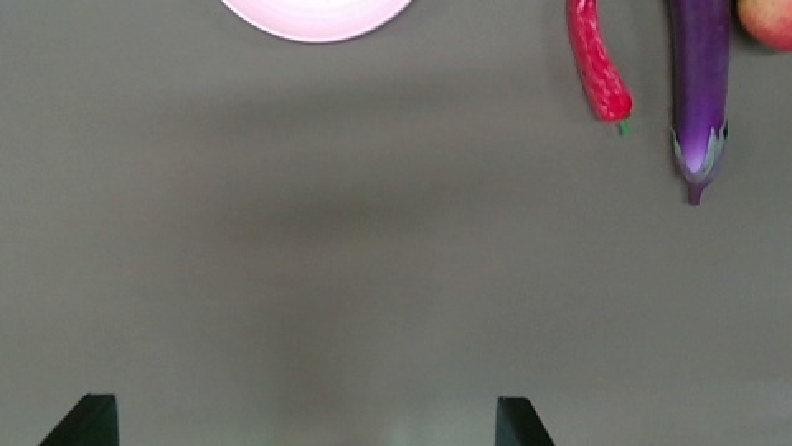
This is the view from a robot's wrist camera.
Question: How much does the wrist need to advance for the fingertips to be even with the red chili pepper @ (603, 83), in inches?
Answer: Roughly 14.4 in ahead of the tips.

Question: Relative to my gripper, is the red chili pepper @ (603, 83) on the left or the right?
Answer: I'm going with right.

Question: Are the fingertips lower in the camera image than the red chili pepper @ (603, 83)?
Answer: Yes.

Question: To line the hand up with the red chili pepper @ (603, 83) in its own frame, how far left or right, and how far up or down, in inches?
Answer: Move 8.5 in to the right and 4.0 in up.

